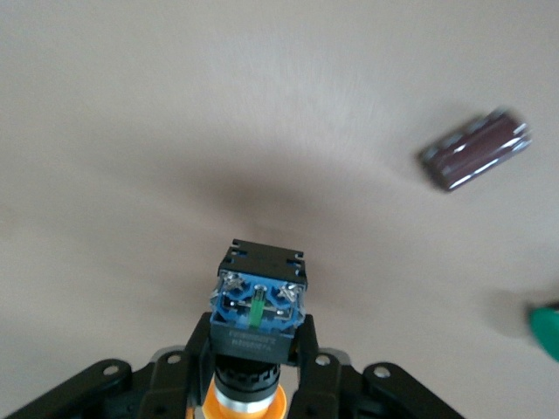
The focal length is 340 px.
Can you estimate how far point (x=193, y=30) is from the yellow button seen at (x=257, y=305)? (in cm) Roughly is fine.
17 cm
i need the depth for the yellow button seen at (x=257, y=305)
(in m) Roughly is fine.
That's 0.14 m.
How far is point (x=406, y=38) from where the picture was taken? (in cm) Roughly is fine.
Estimated at 20 cm.
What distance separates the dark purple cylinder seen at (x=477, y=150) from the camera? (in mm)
About 191 mm from the camera.
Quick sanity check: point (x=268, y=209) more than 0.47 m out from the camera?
nope
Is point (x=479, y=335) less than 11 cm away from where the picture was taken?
nope
